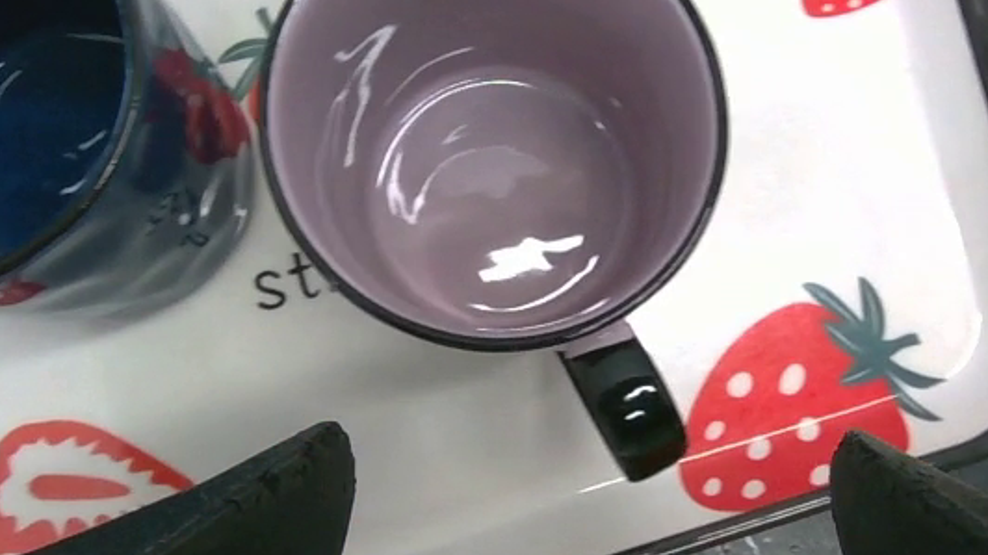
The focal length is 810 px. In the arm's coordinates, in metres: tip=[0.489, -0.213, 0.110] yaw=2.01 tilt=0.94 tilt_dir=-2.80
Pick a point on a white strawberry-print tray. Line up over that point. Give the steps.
White strawberry-print tray: at (849, 314)
Where the gripper would land: (553, 425)
Gap right in the picture ~ 0.091 m
Gap up in the picture ~ 0.034 m
Picture right, in the arm's axes = (cos(yaw), sin(yaw)) = (cos(2.01), sin(2.01)) = (-0.425, 0.905)
Picture up, in the arm's axes = (-sin(yaw), cos(yaw)) = (-0.905, -0.425)
Move = gap right * picture right + gap up * picture up = 0.091 * (-0.425, 0.905) + 0.034 * (-0.905, -0.425) = (-0.069, 0.068) m
New position = tip + move = (0.489, -0.213) + (-0.069, 0.068) = (0.420, -0.145) m
Length of the move = sqrt((-0.069)**2 + 0.068**2) = 0.097 m
Lined up before the move (within 0.02 m)? 0.097 >= 0.02, so no
